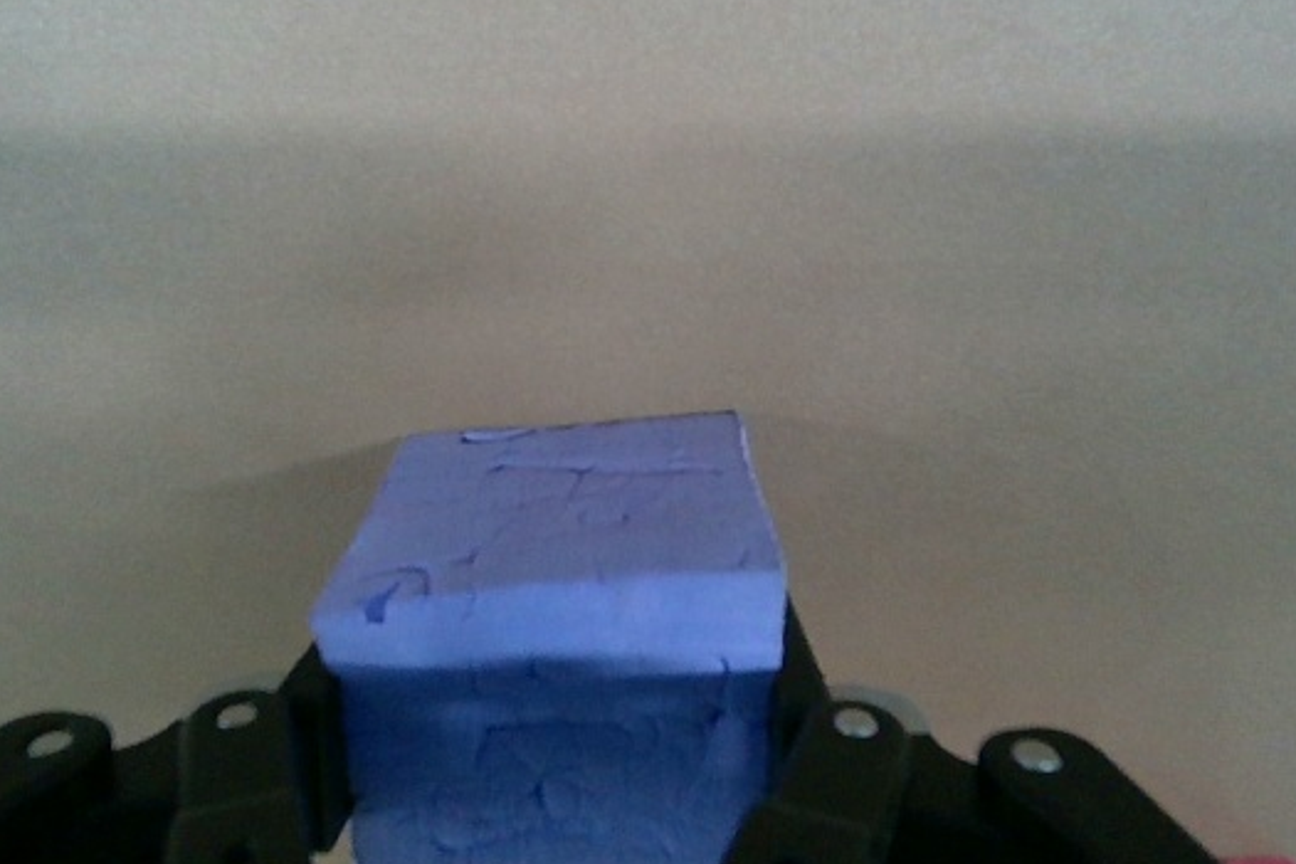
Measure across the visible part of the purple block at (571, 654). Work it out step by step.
Physical size ≈ 5.6 cm
Edges: (337, 671), (780, 639)
Apparent size = √((780 − 337)² + (671 − 639)²) = 444 px
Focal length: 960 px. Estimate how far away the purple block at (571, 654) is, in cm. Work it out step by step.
Distance from the camera = focal length × physical size / apparent size = 960 × 5.6 / 444 = 12.1 cm
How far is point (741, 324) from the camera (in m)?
0.17
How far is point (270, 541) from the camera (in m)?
0.18
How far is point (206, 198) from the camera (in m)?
0.16
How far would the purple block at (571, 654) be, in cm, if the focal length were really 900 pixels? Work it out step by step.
Distance from the camera = focal length × physical size / apparent size = 900 × 5.6 / 444 = 11.4 cm
